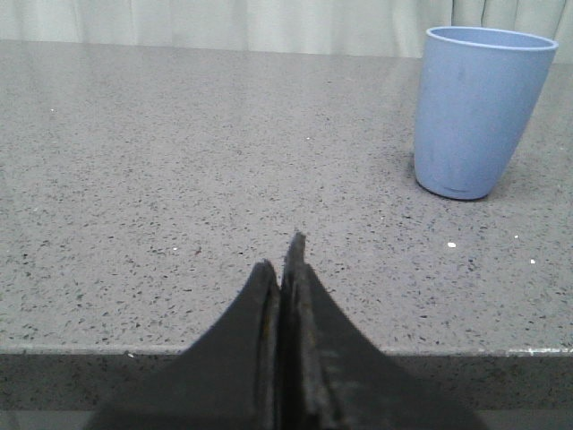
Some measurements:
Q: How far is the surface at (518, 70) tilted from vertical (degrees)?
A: 5
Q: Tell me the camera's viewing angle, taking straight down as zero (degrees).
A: 59
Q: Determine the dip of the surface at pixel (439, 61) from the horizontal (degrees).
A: 86
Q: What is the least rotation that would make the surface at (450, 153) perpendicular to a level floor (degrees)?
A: 12
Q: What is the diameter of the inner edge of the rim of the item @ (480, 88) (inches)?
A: 3.0
